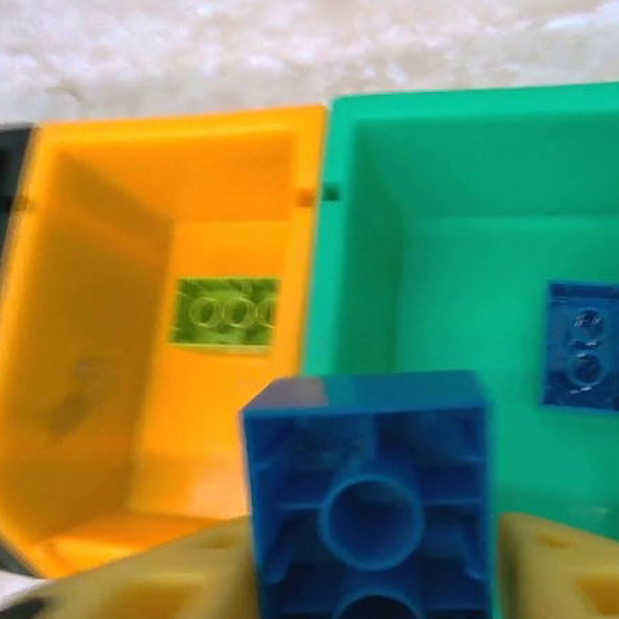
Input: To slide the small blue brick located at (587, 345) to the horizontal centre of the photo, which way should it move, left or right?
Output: left
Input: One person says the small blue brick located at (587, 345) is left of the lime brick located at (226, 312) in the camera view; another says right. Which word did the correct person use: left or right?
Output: right
